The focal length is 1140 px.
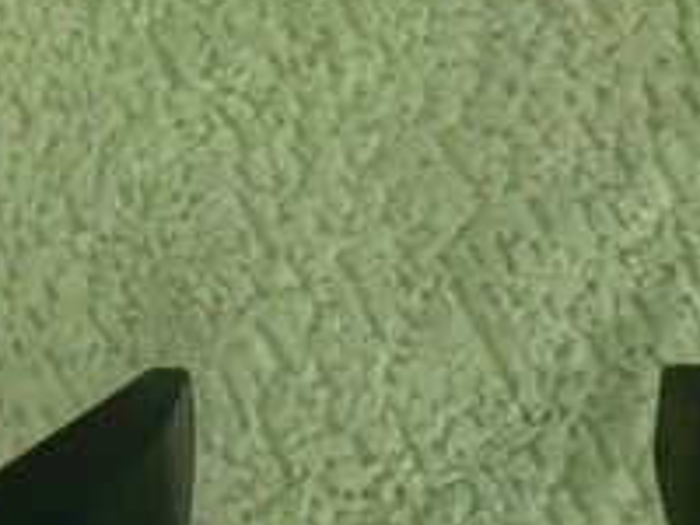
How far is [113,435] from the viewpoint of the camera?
0.292 feet

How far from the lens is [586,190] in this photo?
0.164m

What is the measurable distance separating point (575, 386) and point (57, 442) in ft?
0.297

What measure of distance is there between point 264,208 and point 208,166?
1.1cm

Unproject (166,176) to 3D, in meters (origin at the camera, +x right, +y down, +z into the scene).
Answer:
(-0.028, -0.013, 0.172)

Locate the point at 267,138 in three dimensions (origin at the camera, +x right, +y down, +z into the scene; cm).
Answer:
(-1.2, -1.9, 17.1)

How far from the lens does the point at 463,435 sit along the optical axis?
0.161 meters

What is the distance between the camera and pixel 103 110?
0.175 metres

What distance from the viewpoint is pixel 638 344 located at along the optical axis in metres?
0.160

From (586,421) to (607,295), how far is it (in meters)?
0.018

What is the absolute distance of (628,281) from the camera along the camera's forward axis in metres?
0.162

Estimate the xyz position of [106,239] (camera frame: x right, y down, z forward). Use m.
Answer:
(-0.037, -0.004, 0.172)

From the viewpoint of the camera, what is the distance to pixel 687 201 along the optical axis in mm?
163

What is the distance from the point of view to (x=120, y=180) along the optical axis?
17.3 centimetres

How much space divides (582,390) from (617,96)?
0.142 ft

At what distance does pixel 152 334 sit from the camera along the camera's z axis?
0.168 m

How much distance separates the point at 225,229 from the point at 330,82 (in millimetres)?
27

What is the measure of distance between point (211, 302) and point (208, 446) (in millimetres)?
21
